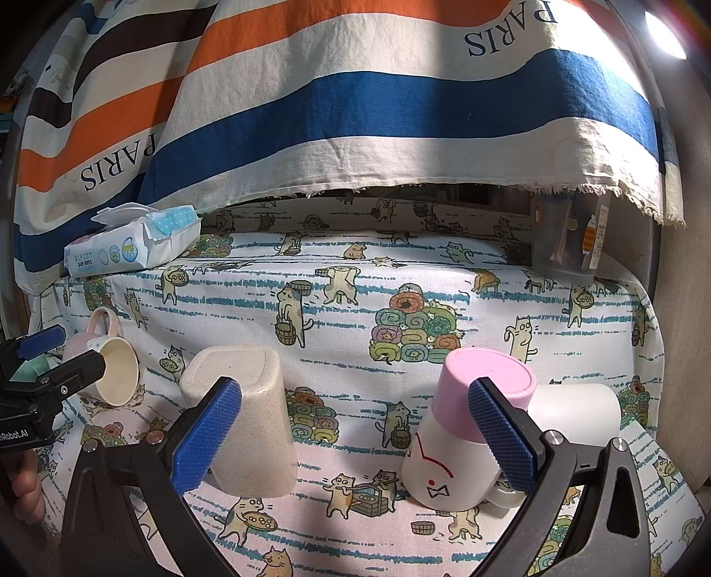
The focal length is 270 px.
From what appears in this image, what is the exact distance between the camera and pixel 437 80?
0.608 feet

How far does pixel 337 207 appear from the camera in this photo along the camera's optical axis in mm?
342

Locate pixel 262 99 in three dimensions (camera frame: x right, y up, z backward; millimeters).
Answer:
(-97, 208, -216)

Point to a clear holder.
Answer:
(568, 239)

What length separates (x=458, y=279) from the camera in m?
0.20

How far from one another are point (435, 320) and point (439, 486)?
125 millimetres

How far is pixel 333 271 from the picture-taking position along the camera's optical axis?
0.21 m

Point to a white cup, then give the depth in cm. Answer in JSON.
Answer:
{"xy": [577, 412], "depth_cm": 15.1}

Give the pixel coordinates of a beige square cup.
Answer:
(242,417)

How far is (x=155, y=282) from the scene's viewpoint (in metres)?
0.22

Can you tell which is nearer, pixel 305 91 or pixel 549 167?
pixel 549 167

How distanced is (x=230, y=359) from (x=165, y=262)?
0.18 m

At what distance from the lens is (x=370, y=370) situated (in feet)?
0.71

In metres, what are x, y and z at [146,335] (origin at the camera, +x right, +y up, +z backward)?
(-0.242, -0.041, -0.245)

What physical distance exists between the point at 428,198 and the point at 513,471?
13.46 inches

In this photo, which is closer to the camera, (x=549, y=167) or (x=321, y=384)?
(x=549, y=167)

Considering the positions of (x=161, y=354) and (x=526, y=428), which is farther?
(x=161, y=354)

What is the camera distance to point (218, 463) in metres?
0.14

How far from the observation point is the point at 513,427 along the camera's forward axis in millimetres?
72

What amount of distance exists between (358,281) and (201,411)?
150 millimetres
